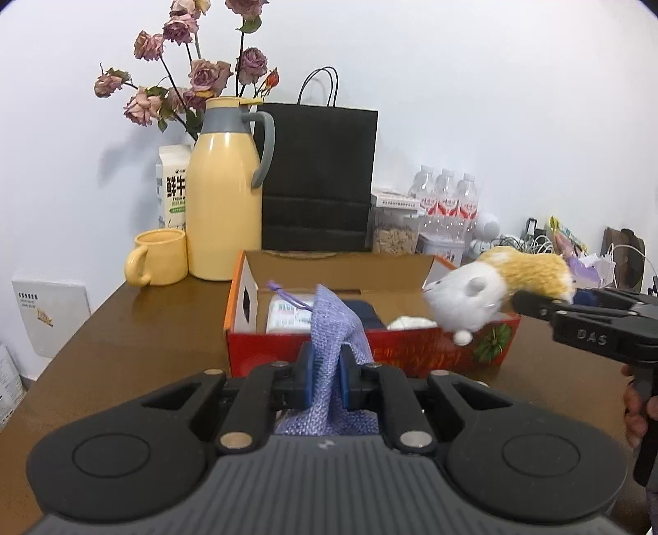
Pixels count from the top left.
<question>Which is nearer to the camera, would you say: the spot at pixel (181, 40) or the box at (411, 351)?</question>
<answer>the box at (411, 351)</answer>
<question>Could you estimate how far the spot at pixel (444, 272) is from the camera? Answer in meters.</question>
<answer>0.483 m</answer>
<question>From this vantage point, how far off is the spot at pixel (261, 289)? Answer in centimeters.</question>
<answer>47.7 cm</answer>
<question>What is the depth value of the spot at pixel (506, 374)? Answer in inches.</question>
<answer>12.7 in</answer>
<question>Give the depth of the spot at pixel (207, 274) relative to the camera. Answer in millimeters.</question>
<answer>500 mm</answer>
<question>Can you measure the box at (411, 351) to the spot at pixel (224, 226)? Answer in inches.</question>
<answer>13.8 in</answer>
